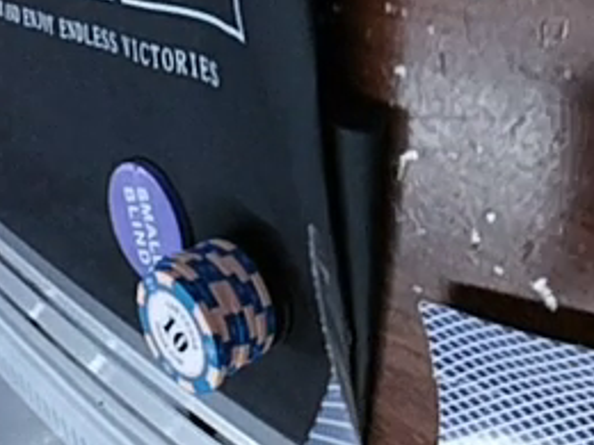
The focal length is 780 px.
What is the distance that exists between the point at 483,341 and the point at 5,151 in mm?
264

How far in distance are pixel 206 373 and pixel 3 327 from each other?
0.948 feet

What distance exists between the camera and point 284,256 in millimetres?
227

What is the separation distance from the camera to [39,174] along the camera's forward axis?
1.105ft

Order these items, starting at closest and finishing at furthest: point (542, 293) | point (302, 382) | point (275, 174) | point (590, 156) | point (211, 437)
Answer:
point (590, 156) → point (542, 293) → point (275, 174) → point (302, 382) → point (211, 437)

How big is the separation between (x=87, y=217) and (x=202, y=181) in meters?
0.09

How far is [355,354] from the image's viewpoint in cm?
22.0

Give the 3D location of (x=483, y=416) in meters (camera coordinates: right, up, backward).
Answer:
(0.047, -0.051, -0.192)

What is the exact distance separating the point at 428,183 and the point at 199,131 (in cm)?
8.4

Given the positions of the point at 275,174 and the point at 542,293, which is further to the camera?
the point at 275,174

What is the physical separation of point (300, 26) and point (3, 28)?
0.20 m

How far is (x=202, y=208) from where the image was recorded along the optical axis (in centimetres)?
25.2

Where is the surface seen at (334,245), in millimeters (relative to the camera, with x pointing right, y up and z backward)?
(10, -6, -201)

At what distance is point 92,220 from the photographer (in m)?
0.31

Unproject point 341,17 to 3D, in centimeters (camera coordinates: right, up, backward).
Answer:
(1.1, 5.0, -18.4)

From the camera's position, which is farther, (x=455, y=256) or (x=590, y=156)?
(x=455, y=256)

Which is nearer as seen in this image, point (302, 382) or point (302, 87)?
point (302, 87)

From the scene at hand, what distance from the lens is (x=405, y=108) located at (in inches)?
7.10

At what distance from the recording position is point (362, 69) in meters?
0.19

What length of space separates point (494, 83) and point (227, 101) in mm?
87

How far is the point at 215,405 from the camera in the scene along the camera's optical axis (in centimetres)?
30.1

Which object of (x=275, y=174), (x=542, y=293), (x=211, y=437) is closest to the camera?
(x=542, y=293)

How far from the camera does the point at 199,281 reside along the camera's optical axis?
221 millimetres
